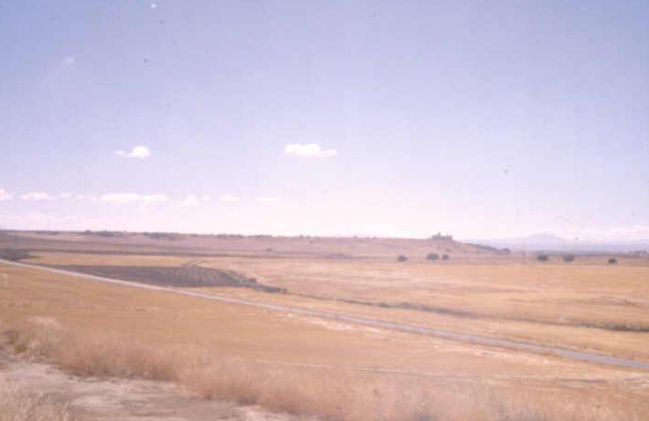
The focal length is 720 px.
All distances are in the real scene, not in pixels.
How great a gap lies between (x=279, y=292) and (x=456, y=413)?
62560 mm

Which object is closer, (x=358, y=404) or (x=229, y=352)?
(x=358, y=404)

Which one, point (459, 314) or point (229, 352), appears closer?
point (229, 352)

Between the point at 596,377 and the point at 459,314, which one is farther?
the point at 459,314

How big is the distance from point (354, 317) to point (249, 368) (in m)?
34.8

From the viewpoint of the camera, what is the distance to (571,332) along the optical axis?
4378 cm

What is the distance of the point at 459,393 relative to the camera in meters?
12.2

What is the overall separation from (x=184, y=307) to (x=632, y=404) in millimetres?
36117

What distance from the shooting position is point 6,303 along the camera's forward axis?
40665 millimetres

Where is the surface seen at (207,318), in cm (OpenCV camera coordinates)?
(-693, 650, 4336)

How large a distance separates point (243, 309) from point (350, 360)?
25.3 metres

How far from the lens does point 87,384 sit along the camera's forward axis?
48.4 feet

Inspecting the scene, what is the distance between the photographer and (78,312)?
41.0 meters

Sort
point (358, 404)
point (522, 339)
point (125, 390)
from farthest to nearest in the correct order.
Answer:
point (522, 339), point (125, 390), point (358, 404)

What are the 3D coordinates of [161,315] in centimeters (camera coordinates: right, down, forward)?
(-969, 629, 4362)

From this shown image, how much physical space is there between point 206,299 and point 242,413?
48.8 m

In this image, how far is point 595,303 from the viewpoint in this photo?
205 feet

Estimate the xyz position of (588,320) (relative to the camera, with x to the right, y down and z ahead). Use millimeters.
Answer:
(19141, 7998, 50599)

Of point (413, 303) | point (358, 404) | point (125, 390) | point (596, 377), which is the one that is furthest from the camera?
point (413, 303)

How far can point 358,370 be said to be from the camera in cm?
2343

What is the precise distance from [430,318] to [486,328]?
22.6ft

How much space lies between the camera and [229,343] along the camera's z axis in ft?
101

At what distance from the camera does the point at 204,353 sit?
58.0ft
